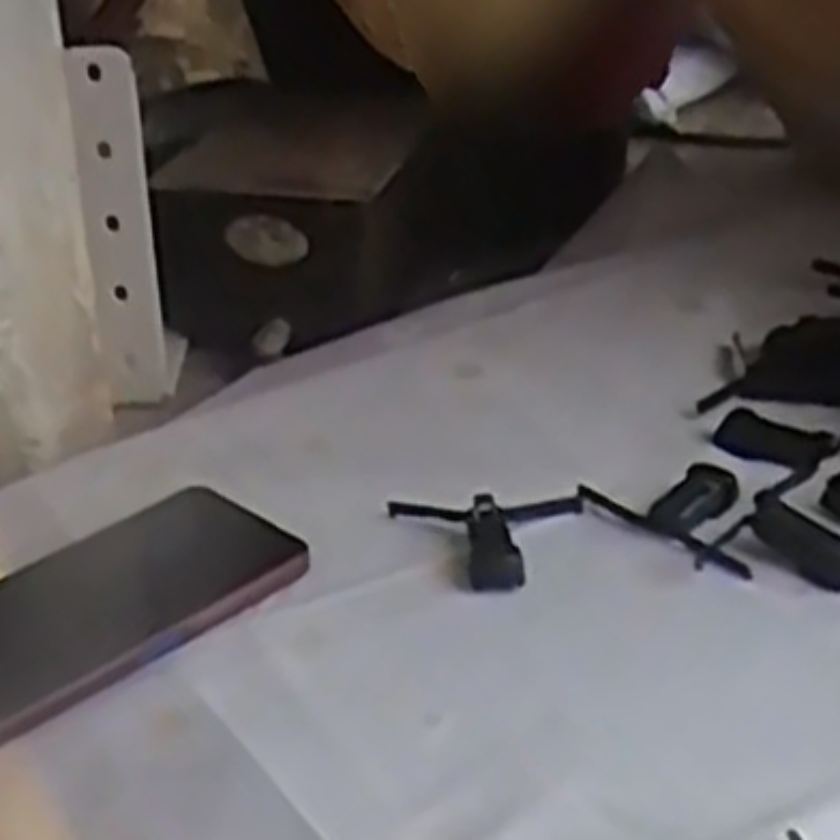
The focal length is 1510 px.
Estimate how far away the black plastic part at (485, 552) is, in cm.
60.0
